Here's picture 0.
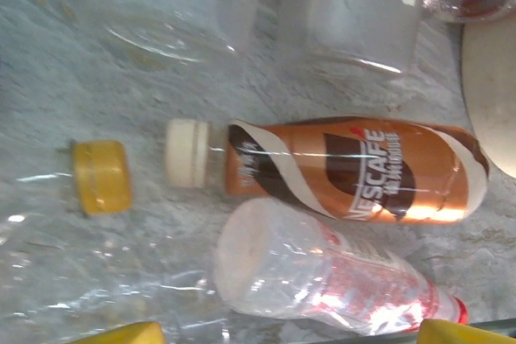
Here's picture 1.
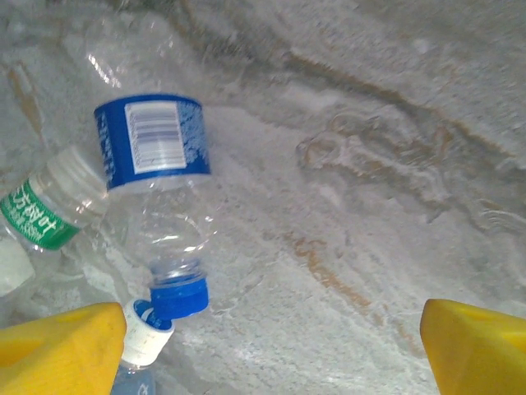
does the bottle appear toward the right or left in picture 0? right
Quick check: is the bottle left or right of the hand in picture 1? left
